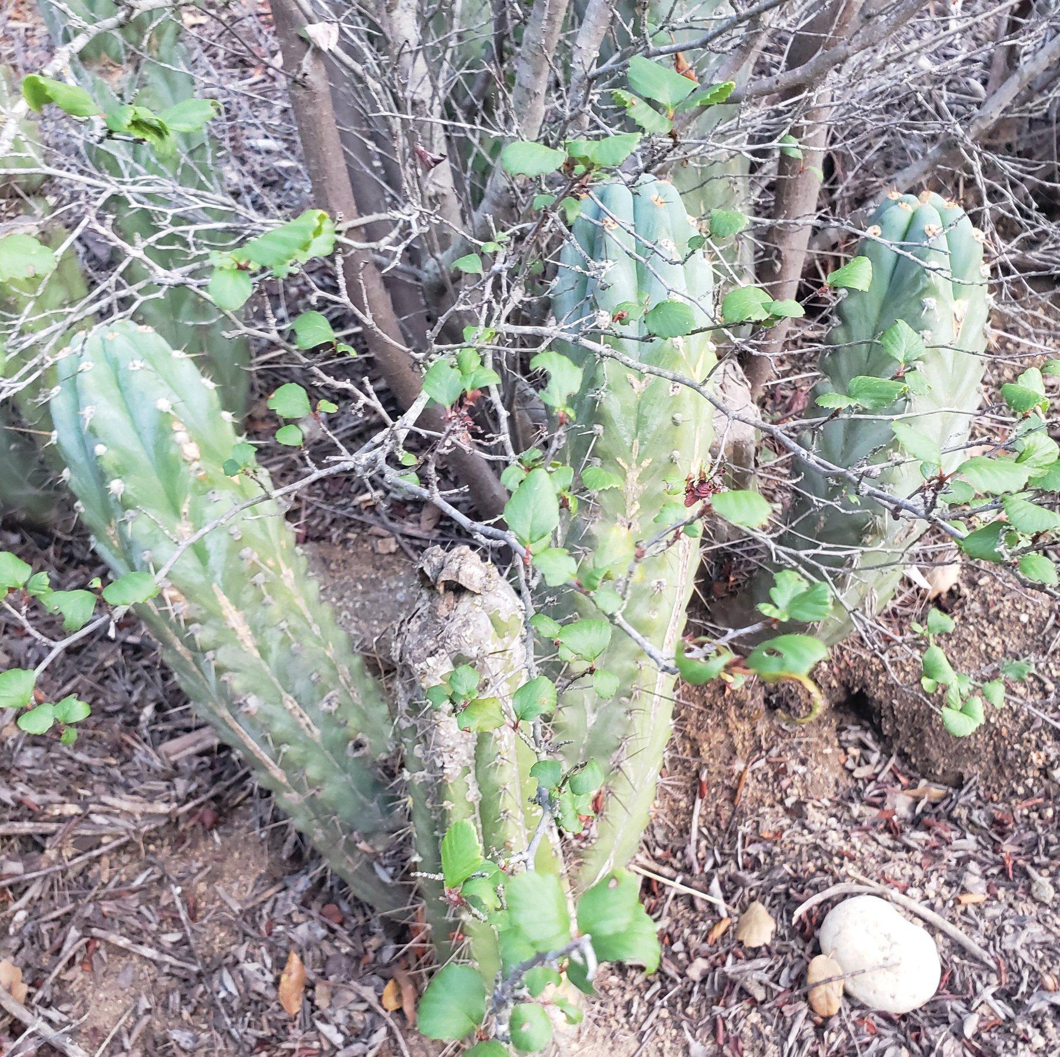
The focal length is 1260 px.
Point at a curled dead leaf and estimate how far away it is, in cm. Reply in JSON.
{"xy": [824, 986], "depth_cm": 70.3}
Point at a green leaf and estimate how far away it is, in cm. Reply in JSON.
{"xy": [619, 921], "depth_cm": 42.6}
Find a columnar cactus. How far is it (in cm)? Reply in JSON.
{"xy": [633, 479], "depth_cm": 69.2}
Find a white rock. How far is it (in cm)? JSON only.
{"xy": [881, 954], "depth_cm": 70.1}
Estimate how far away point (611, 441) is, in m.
0.688
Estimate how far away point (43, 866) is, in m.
0.758
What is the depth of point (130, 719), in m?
0.841
